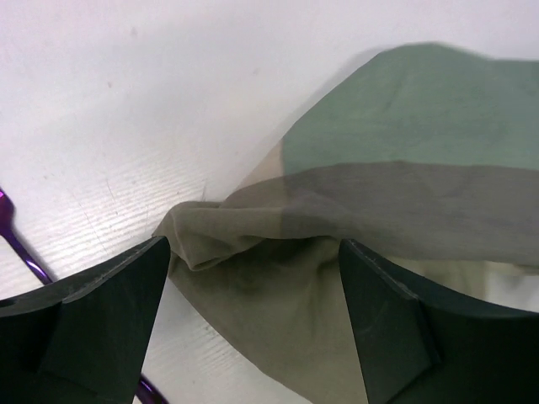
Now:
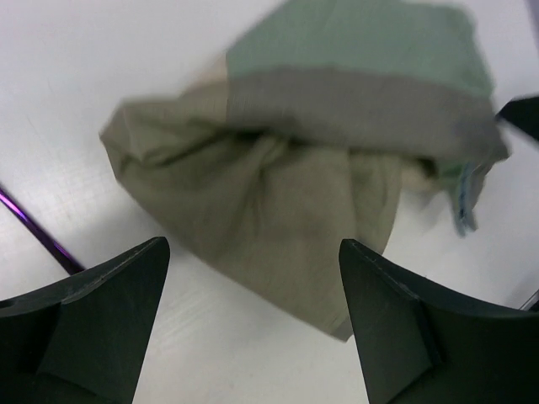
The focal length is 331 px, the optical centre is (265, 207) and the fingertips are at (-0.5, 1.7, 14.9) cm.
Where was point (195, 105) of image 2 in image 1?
[246, 218]
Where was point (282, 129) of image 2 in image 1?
[343, 236]
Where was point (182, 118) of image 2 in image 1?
[232, 232]
